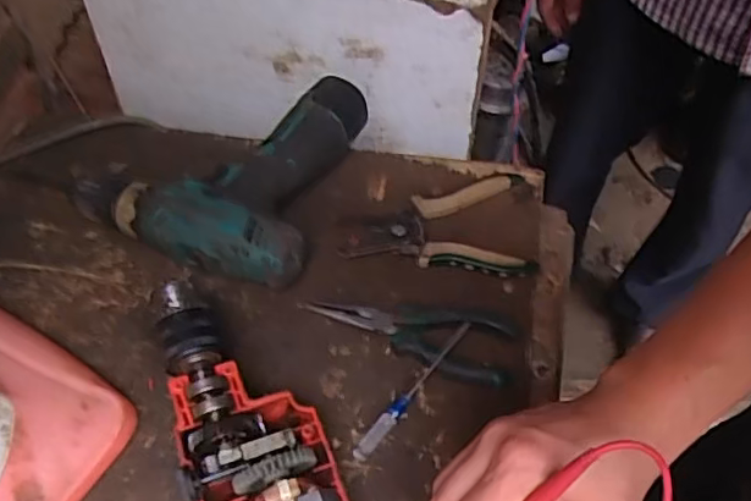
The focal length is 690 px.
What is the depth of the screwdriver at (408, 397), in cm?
49.8
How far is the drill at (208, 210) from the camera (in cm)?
56.8
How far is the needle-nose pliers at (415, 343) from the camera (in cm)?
52.2
